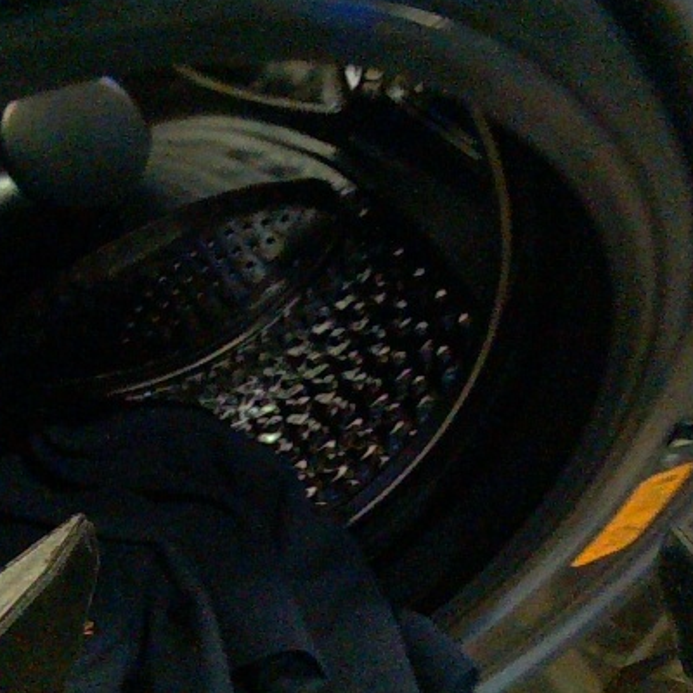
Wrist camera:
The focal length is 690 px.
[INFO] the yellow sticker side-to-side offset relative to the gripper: Right by 16.4 cm.
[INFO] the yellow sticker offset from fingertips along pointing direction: 19.8 cm.
